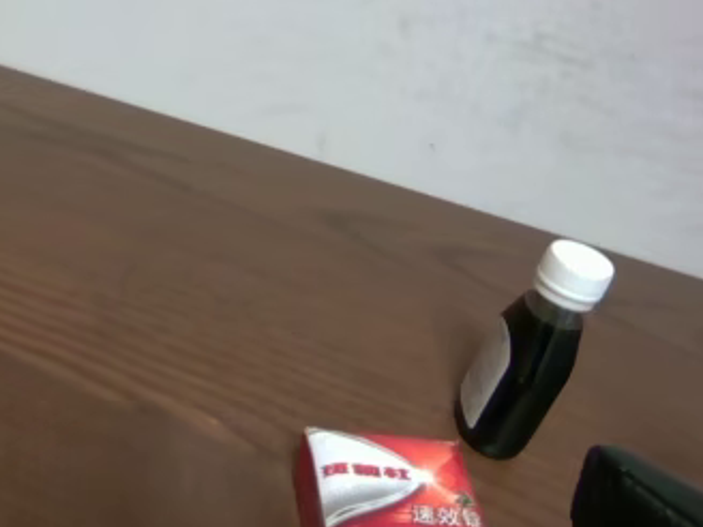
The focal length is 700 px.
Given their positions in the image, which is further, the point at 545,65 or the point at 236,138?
the point at 236,138

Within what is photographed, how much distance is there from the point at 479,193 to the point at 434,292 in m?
0.155

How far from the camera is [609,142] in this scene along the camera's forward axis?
582 millimetres

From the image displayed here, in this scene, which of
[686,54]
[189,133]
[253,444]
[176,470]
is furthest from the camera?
[189,133]

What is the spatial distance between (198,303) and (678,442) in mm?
285

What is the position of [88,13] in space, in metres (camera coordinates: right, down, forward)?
(-0.228, -0.218, 0.572)

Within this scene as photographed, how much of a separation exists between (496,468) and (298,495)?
11.4 centimetres

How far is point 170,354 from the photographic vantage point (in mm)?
360

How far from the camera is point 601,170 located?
23.36 inches

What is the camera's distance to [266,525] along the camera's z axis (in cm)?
29.4

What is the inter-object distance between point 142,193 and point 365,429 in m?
0.242

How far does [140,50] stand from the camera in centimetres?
58.3

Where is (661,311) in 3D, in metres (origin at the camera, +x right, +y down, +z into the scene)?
(0.225, 0.035, 0.565)

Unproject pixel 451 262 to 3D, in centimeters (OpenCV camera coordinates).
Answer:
(7.0, -0.1, 53.3)

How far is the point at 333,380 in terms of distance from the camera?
385mm

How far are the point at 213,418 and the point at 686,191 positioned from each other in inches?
17.25

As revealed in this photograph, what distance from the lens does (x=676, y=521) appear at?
0.259 ft

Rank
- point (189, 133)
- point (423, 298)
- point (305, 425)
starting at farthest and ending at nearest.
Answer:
point (189, 133)
point (423, 298)
point (305, 425)

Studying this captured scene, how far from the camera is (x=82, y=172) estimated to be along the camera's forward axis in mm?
489

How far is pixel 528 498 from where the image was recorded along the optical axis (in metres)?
0.359

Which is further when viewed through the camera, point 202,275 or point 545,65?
point 545,65

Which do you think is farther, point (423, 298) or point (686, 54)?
point (686, 54)

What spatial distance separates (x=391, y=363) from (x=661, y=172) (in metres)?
0.307
